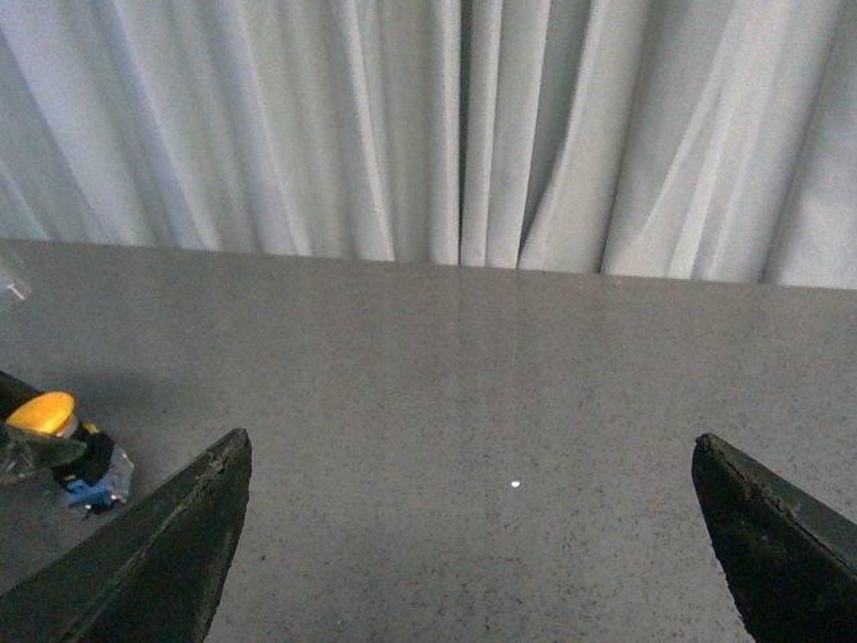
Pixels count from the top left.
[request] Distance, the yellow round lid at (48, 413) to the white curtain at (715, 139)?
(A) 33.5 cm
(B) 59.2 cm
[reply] (B)
